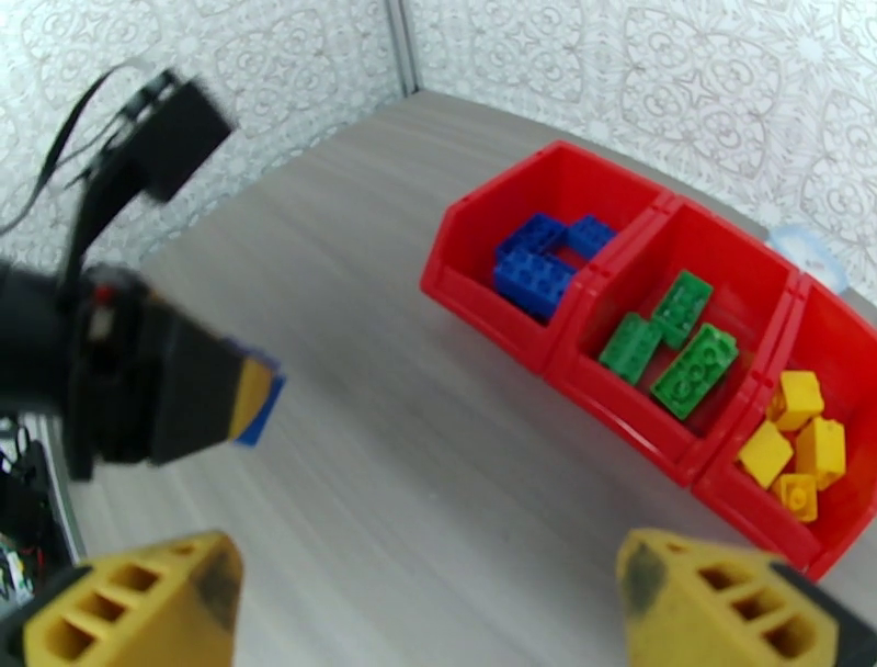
- How far must the jaws travel forward to reach the level of the red containers located at (613, 403)?
- 154 millimetres
- I'm aiming for the red containers located at (613, 403): left or right from here?
- right
